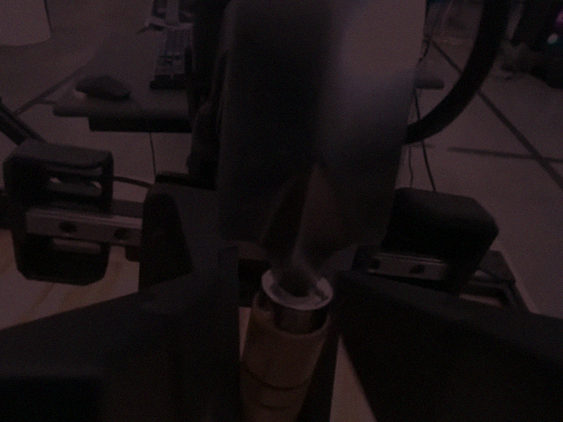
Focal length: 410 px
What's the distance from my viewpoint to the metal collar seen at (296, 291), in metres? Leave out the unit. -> 0.095
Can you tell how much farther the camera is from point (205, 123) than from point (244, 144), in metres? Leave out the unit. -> 0.072
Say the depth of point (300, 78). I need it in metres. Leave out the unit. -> 0.083
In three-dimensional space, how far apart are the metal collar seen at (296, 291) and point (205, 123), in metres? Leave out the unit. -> 0.089
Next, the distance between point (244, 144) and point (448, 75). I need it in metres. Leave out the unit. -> 4.368
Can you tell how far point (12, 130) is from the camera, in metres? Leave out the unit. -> 0.474
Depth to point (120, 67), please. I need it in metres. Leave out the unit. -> 0.949
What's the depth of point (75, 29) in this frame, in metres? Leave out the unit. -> 4.055
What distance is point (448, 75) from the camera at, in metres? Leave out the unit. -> 3.976
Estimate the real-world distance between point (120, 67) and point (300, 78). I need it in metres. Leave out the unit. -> 1.002
